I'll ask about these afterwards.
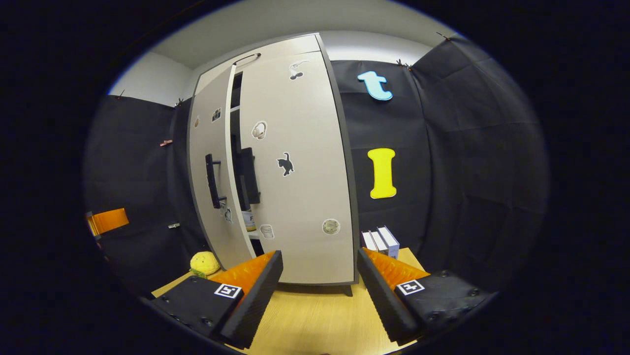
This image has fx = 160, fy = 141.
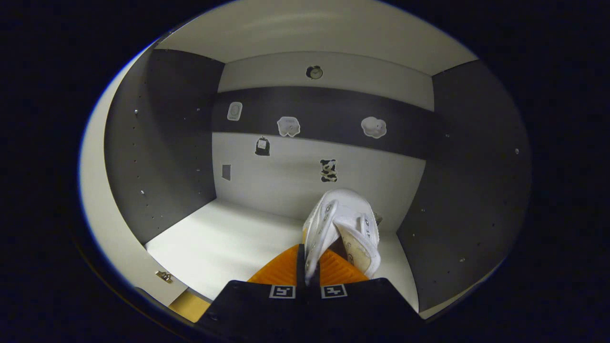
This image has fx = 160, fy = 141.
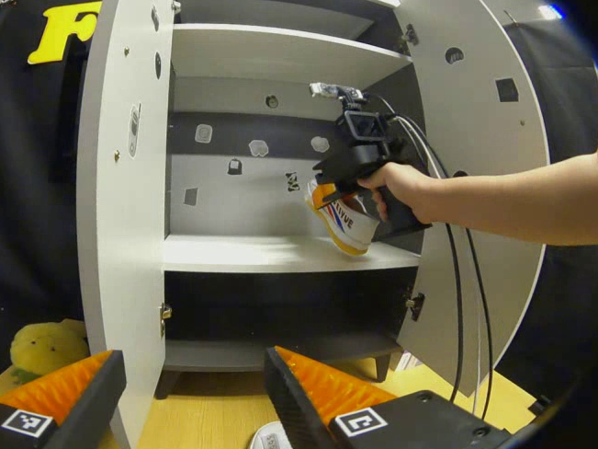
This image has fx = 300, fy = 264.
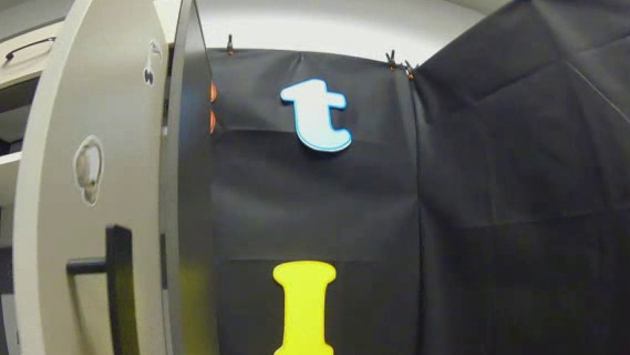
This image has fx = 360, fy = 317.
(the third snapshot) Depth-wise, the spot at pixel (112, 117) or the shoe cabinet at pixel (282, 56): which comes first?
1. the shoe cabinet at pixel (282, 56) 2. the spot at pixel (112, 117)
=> 2. the spot at pixel (112, 117)
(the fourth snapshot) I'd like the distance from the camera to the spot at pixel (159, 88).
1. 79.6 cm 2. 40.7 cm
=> 2. 40.7 cm
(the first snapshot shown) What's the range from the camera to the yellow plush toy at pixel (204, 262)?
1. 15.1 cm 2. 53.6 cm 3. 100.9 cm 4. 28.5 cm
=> 2. 53.6 cm
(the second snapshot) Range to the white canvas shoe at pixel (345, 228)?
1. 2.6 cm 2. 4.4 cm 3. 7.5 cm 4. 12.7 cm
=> 4. 12.7 cm
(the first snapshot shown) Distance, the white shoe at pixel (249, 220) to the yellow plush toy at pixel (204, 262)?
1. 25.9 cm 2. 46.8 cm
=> 2. 46.8 cm
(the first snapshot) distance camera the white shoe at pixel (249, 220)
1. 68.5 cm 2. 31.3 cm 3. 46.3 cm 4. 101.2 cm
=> 3. 46.3 cm
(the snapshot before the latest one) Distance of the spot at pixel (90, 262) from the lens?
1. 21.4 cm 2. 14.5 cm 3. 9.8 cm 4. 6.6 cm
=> 2. 14.5 cm
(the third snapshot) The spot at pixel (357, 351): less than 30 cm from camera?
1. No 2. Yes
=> 1. No
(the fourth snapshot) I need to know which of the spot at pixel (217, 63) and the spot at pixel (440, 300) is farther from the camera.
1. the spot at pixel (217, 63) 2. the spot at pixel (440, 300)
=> 1. the spot at pixel (217, 63)
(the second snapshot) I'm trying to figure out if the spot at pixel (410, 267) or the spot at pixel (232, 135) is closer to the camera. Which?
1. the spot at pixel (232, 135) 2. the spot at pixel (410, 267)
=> 2. the spot at pixel (410, 267)
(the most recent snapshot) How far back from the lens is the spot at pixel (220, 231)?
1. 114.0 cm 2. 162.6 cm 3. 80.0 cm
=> 3. 80.0 cm
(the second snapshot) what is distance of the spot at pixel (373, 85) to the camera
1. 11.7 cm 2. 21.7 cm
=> 2. 21.7 cm
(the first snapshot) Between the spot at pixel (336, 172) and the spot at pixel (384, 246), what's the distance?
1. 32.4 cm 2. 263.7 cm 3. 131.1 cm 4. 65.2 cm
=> 1. 32.4 cm
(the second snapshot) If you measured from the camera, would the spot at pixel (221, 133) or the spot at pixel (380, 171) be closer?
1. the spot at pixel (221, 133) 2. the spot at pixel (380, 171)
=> 2. the spot at pixel (380, 171)
